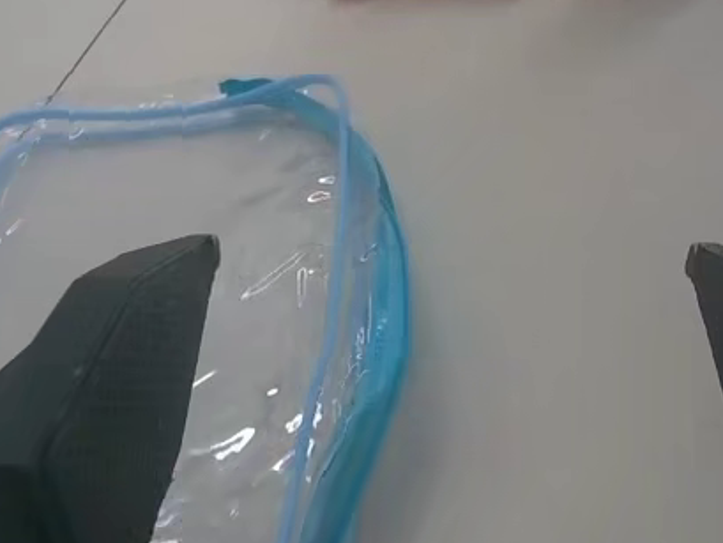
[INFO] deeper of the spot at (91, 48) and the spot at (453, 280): The spot at (91, 48).
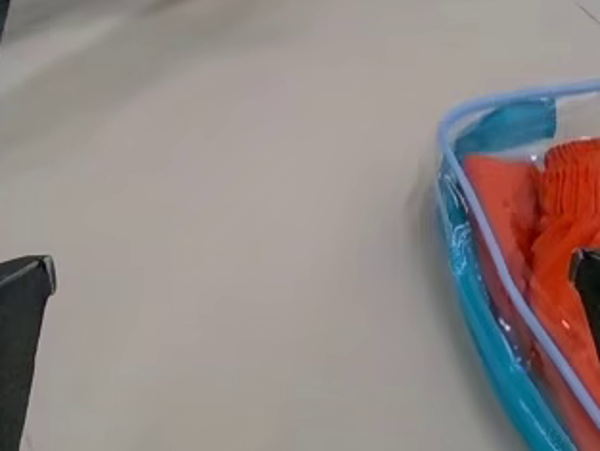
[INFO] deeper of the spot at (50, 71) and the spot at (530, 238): The spot at (50, 71).
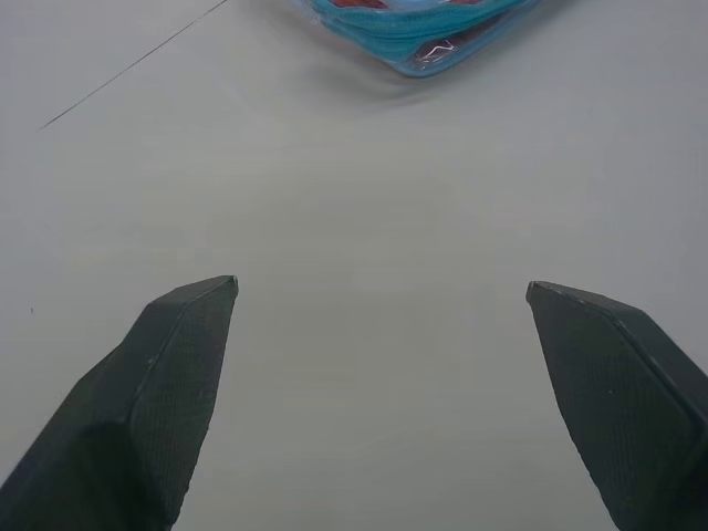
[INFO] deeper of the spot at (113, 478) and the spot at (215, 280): The spot at (215, 280).
